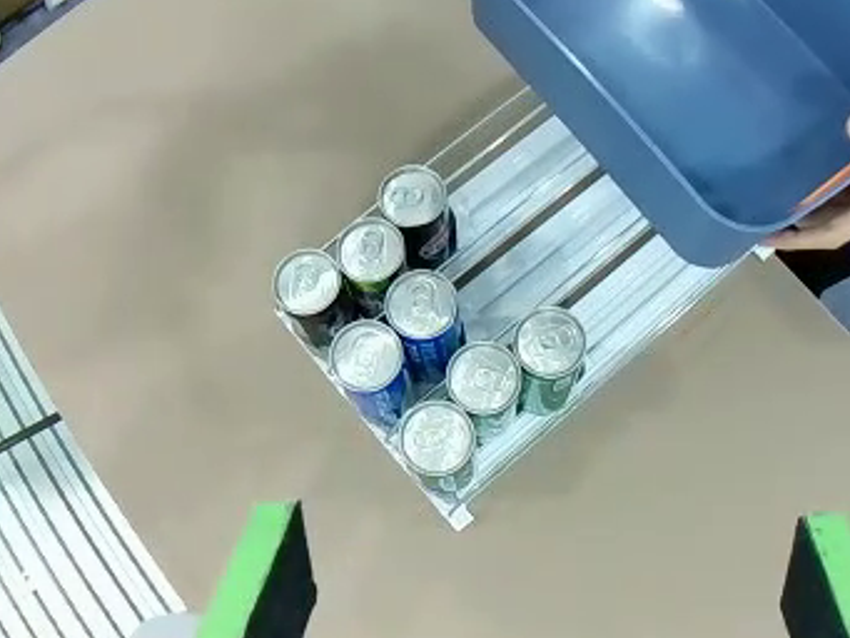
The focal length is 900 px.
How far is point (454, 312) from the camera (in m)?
0.626
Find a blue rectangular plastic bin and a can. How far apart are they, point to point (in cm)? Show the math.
Blue rectangular plastic bin: at (699, 38), depth ≈ 61.5 cm
Can: at (549, 342), depth ≈ 61.9 cm
Difference in the image plane ≈ 24.0 cm
Depth difference = 61.9 − 61.5 = 0.4 cm
Total distance = √(difference in the image plane² + depth difference²) = √(24.0² + 0.4²) = 24.0 cm
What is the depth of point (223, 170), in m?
0.811
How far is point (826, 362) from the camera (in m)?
0.765
